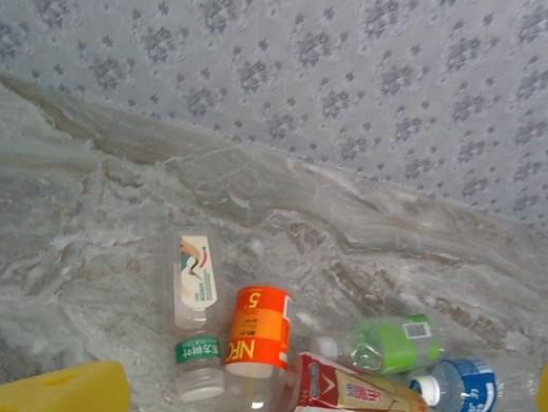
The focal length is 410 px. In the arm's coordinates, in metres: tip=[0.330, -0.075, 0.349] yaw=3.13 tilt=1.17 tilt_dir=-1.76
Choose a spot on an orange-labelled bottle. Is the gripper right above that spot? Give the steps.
Orange-labelled bottle: at (256, 341)
Where the gripper would land: below the image
Gap right in the image ≈ 0.040 m
Gap up in the image ≈ 0.129 m
Image right, in the arm's axes = (cos(yaw), sin(yaw)) = (cos(3.13), sin(3.13)) = (-1.000, 0.012)
Image up, in the arm's axes = (-sin(yaw), cos(yaw)) = (-0.012, -1.000)
Move = gap right * image right + gap up * image up = 0.040 * (-1.000, 0.012) + 0.129 * (-0.012, -1.000) = (-0.042, -0.129) m
New position = tip + move = (0.330, -0.075) + (-0.042, -0.129) = (0.288, -0.204) m
Length of the move = sqrt((-0.042)^2 + (-0.129)^2) = 0.136 m
Lined up (within 0.02 m)? 0.136 >= 0.02, so no
